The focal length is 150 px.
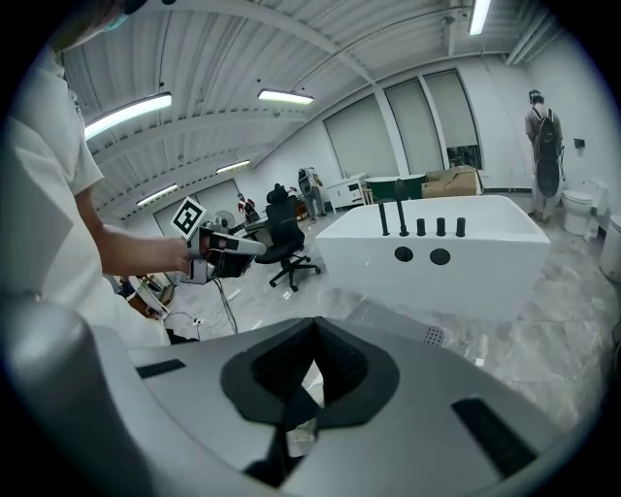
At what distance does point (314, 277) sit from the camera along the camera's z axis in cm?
169.9

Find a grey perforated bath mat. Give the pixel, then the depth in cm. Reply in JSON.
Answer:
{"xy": [371, 312], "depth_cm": 101.4}

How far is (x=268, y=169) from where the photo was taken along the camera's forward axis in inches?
209.00

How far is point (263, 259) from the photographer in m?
1.510

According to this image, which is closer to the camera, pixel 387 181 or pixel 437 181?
pixel 437 181

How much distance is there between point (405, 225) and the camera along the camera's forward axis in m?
0.707

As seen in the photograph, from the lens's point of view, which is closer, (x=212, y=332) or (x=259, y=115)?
(x=212, y=332)

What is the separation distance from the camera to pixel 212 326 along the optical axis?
4.753 feet

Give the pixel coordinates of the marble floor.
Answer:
[543, 330]

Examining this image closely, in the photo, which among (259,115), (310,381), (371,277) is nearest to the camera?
(310,381)

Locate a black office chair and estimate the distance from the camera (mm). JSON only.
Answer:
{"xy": [286, 247], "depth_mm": 1521}

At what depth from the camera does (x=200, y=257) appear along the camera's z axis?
23.1 centimetres

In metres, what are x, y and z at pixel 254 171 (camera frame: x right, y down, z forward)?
(-2.577, -3.360, 5.813)

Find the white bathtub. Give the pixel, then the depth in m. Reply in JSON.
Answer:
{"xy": [438, 259], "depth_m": 0.634}

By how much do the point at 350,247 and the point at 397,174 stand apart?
10.238 feet

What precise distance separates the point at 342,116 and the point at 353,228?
365.7 centimetres

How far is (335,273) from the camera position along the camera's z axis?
128.4cm

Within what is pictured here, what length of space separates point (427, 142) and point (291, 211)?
3.209 metres

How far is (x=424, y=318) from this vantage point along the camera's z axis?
779mm

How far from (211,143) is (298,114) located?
2241 millimetres

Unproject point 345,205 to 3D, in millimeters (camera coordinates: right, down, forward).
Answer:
(845, -1096, 3683)
